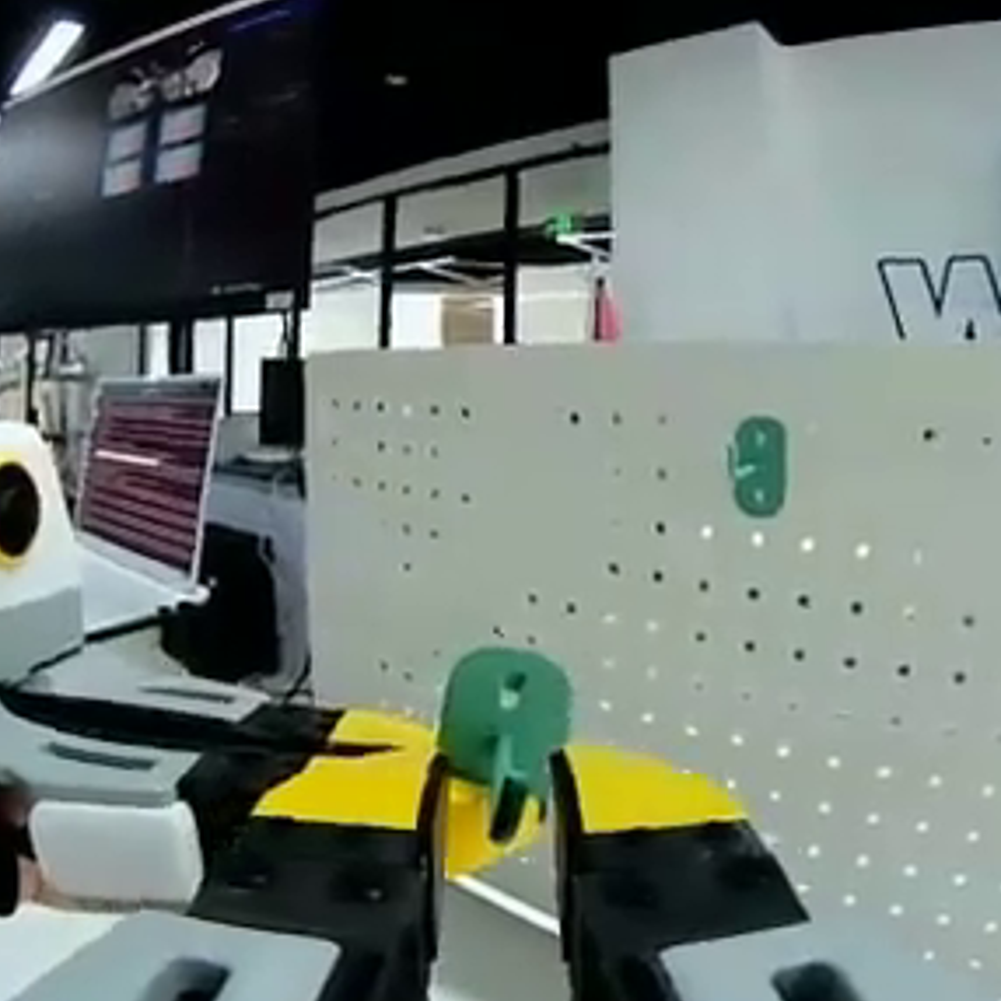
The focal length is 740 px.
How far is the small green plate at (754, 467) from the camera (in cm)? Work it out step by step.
Real size: about 4.4 cm
Edge pixels: (757, 418), (757, 516)
Apparent size = 516 - 418 = 98 px
Depth = focal length * real size / apparent size = 740 * 4.4 / 98 = 33.2 cm
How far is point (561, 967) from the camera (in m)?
0.35
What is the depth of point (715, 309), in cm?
276.5
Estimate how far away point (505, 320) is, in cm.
426.9
